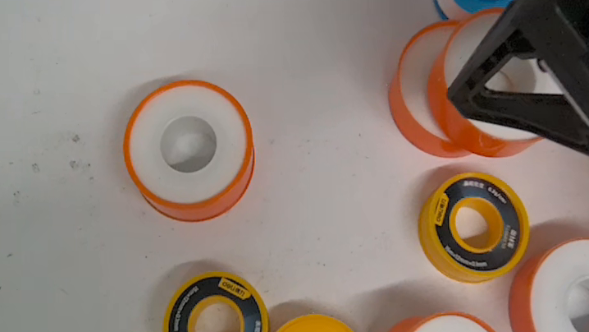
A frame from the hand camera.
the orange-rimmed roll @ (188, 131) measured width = 6.9 centimetres
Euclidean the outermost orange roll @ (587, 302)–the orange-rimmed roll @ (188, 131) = 24.0 centimetres
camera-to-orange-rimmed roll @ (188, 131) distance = 31.2 centimetres
